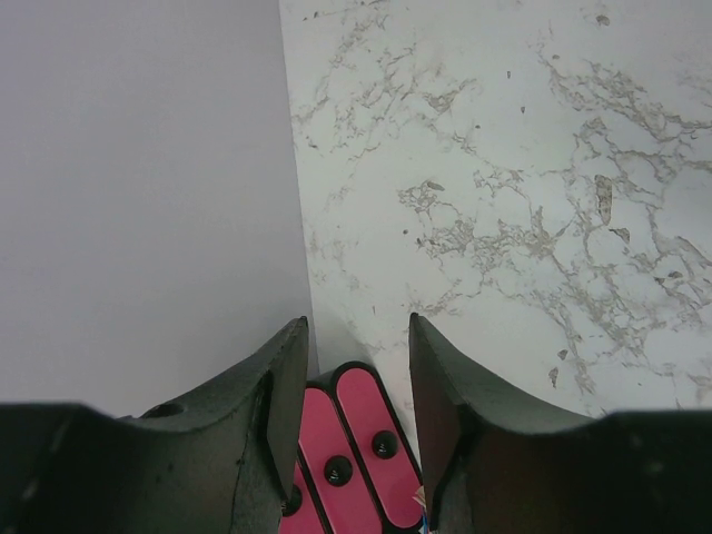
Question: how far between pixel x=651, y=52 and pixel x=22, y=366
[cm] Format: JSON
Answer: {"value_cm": 60.2}

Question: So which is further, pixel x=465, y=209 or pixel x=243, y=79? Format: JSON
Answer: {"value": "pixel x=243, y=79"}

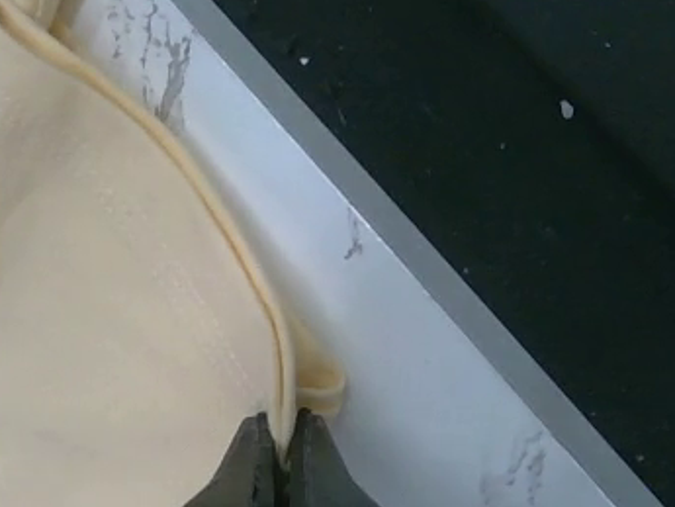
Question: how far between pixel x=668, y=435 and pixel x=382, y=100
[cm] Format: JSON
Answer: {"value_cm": 8.2}

